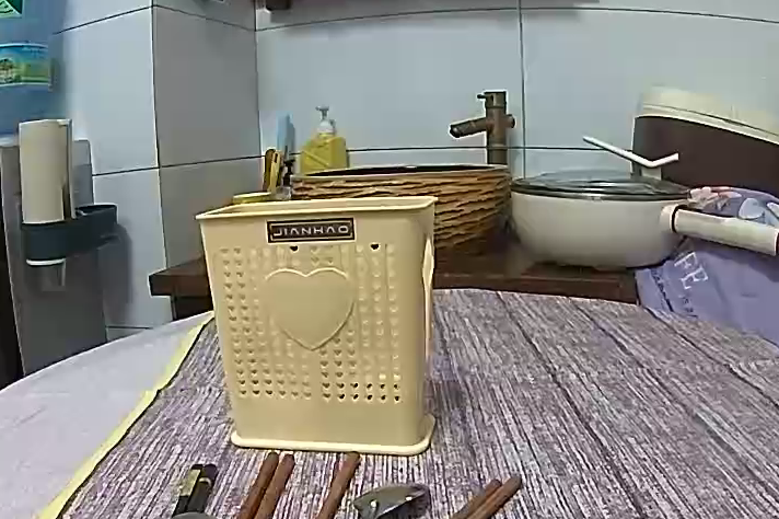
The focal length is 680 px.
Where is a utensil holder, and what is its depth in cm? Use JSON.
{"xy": [322, 290], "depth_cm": 39.6}
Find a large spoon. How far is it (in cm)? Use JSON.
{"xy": [376, 507], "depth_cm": 34.1}
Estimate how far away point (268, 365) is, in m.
0.42
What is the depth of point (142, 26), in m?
1.03
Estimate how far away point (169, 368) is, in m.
0.60
